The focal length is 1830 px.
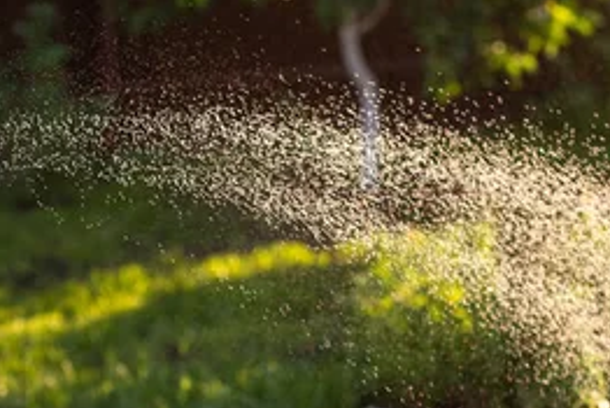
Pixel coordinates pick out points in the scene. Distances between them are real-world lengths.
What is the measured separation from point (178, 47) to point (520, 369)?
2831 millimetres

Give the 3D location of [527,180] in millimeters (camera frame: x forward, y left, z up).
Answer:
(3377, -409, 43)

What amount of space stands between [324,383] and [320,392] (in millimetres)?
42

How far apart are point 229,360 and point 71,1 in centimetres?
338

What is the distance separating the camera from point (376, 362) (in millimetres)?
3874

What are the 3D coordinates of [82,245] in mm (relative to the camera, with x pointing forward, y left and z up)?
(6286, 768, -145)

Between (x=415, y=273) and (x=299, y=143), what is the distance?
0.39 m

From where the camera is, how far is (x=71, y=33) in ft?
23.0

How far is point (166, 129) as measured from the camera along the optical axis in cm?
301

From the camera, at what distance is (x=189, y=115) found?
10.5ft

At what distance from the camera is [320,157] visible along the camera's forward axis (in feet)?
10.7

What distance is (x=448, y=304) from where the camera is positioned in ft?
11.7

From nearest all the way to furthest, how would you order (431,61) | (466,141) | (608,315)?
(608,315) < (466,141) < (431,61)

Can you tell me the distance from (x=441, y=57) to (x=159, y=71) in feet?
8.74

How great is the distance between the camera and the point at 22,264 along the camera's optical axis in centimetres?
598

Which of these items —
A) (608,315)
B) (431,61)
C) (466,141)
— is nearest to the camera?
(608,315)

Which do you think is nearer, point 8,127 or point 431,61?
point 8,127

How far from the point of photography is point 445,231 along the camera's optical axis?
10.4ft

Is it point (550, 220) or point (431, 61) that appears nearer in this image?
point (550, 220)

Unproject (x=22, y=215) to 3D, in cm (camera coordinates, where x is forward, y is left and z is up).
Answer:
(681, 106, -4)

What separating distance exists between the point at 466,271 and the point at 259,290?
215cm

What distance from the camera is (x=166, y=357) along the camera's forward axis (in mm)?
4789
